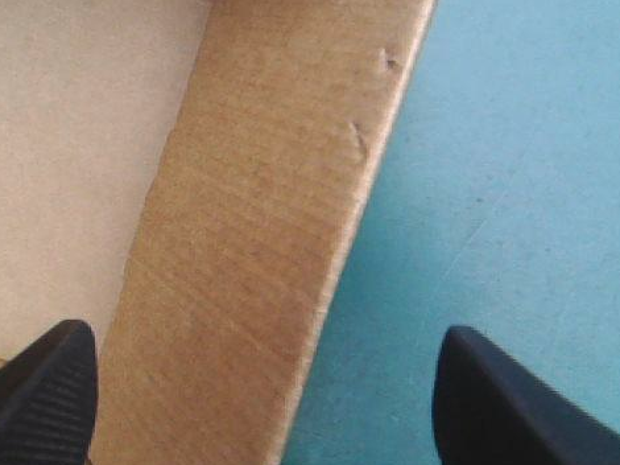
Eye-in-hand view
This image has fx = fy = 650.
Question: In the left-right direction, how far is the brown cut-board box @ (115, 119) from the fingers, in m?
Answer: My estimate is 0.062 meters left.

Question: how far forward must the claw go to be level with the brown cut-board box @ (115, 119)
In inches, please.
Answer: About 6.4 inches, forward only.

